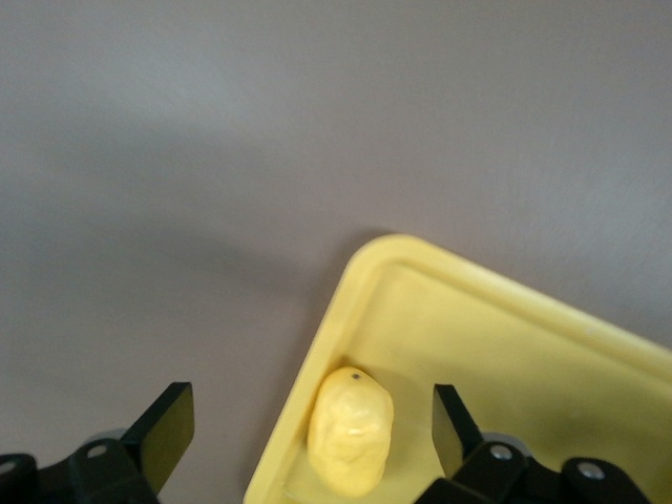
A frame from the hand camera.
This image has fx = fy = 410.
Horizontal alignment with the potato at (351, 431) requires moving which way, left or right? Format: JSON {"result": "right"}
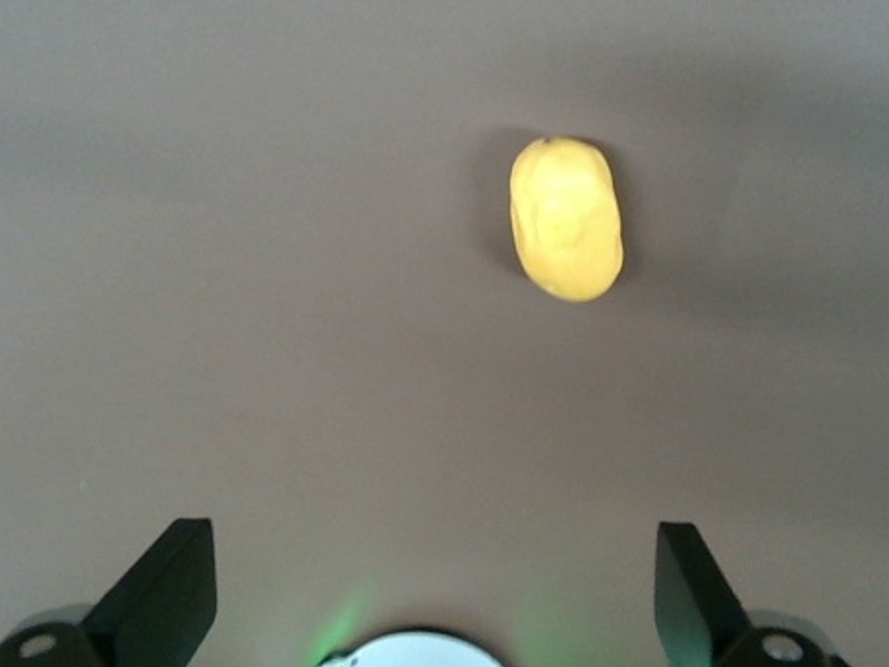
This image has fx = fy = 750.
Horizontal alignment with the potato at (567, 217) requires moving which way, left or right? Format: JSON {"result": "right"}
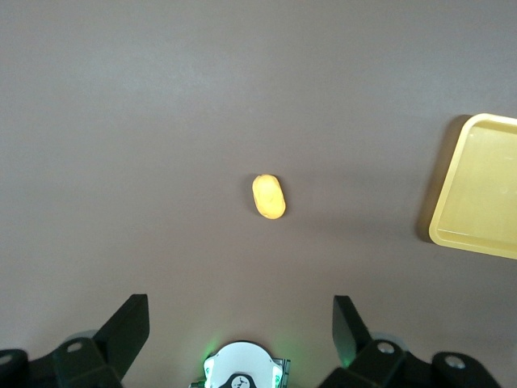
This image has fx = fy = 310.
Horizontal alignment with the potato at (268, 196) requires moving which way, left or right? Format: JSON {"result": "right"}
